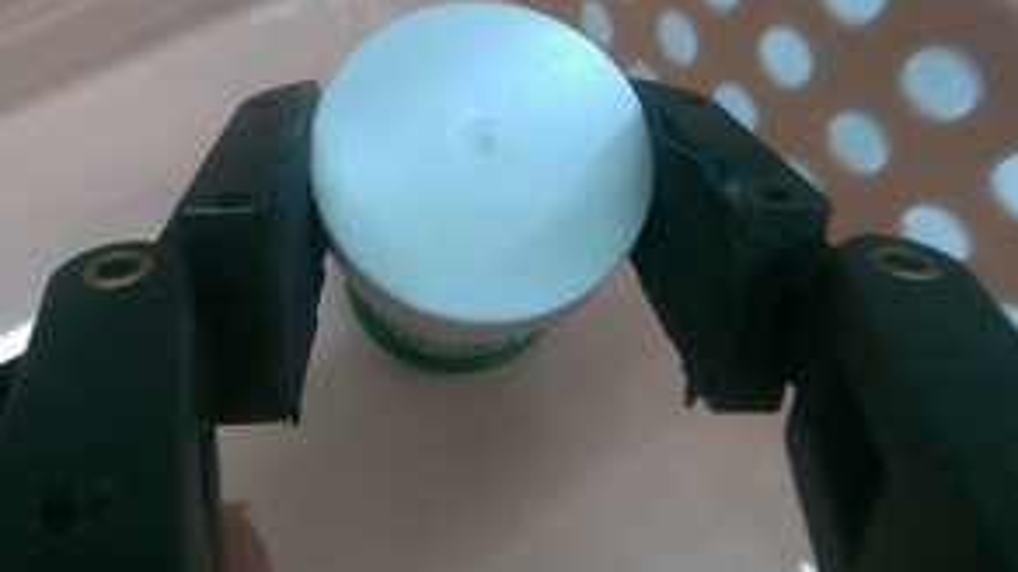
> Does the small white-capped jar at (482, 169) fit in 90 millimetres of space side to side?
Yes.
